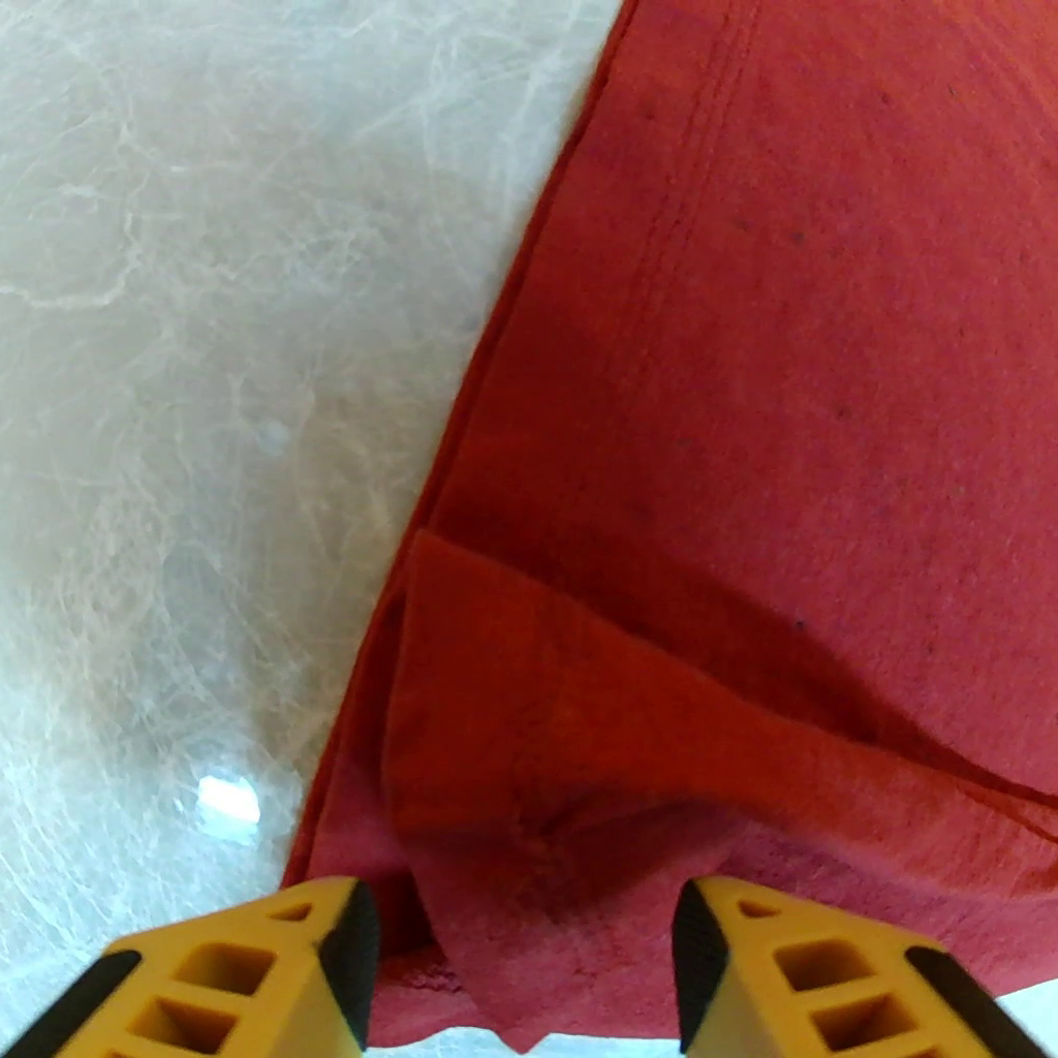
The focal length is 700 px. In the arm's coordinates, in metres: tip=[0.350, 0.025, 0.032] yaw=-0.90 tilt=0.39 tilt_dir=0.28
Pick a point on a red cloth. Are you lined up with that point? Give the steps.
Red cloth: pixel (779, 570)
Where the gripper would land: (459, 836)
Offset right in the picture ≈ 0.062 m
Offset up in the picture ≈ 0.039 m
Picture right, in the arm's axes = (cos(yaw), sin(yaw)) = (cos(-0.90), sin(-0.90)) = (0.622, -0.783)
Picture up, in the arm's axes = (-sin(yaw), cos(yaw)) = (0.783, 0.622)
Move = offset right × picture right + offset up × picture up = 0.062 × (0.622, -0.783) + 0.039 × (0.783, 0.622) = (0.069, -0.024) m
New position = tip + move = (0.350, 0.025) + (0.069, -0.024) = (0.419, 0.001) m
Length of the move = √(0.069² + (-0.024)²) = 0.073 m
Lined up (within 0.02 m)? 0.073 ≥ 0.02, so no
